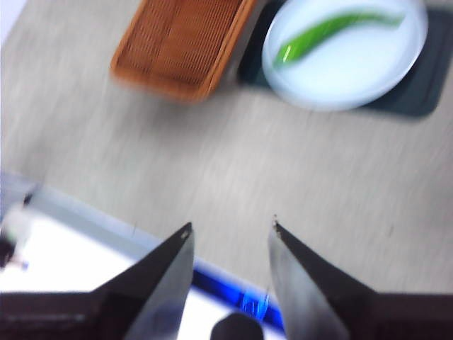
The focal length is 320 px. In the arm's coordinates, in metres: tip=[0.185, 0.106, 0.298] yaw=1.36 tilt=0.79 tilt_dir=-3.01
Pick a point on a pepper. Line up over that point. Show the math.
Pepper: pixel (333, 29)
Going straight down, the gripper lands at: (309, 277)
Error right in the image: about 0.059 m
Error up in the image: about 0.312 m
Image right, in the arm's axes = (cos(yaw), sin(yaw)) = (cos(1.36), sin(1.36)) = (0.209, 0.978)
Image up, in the arm's axes = (-sin(yaw), cos(yaw)) = (-0.978, 0.209)
Move = error right * image right + error up * image up = 0.059 * (0.209, 0.978) + 0.312 * (-0.978, 0.209) = (-0.293, 0.123) m
Goal = tip + move = (0.185, 0.106) + (-0.293, 0.123) = (-0.108, 0.229) m
Distance to move = sqrt((-0.293)^2 + 0.123^2) = 0.318 m
Lined up to begin with (within 0.02 m)? 0.318 >= 0.02, so no
